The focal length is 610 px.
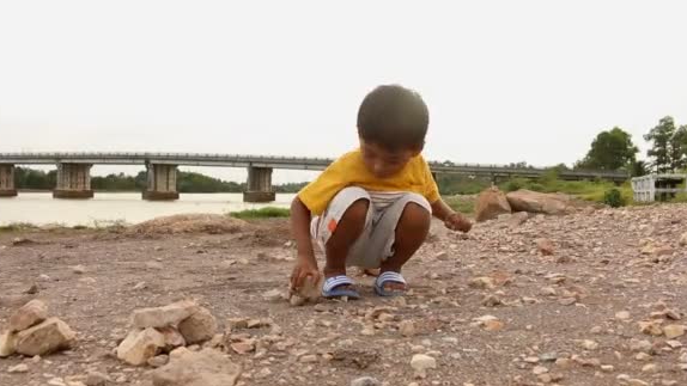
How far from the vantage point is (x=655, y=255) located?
4.93 metres

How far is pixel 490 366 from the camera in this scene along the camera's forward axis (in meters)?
2.24

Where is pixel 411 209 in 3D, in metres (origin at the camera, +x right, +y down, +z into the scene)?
(0.39, 0.10, 3.54)

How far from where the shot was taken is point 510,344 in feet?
8.15

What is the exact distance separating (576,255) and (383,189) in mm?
2634

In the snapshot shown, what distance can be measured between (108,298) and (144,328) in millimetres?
1338

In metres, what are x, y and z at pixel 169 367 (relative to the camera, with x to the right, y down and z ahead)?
(-0.57, 0.57, 1.99)

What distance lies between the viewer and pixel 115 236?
9192mm

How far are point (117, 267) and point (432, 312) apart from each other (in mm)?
3383

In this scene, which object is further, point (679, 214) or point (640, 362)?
point (679, 214)

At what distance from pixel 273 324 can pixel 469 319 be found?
94 cm

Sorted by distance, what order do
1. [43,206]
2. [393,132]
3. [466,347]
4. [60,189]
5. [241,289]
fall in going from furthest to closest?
[60,189] > [43,206] > [241,289] > [393,132] > [466,347]

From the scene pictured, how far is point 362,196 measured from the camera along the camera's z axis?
133 inches

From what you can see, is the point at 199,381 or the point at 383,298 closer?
the point at 199,381

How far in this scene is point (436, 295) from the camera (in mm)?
3633

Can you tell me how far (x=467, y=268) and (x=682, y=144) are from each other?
48.9m

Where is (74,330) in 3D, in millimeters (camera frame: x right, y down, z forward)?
(-1258, 645, 2851)

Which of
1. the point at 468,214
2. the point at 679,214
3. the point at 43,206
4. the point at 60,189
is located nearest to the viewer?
the point at 679,214

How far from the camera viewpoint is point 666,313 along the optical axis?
281 centimetres

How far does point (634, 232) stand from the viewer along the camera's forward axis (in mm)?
6334

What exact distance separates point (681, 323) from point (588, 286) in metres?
1.07

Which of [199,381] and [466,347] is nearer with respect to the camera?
[199,381]

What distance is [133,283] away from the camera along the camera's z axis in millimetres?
4309
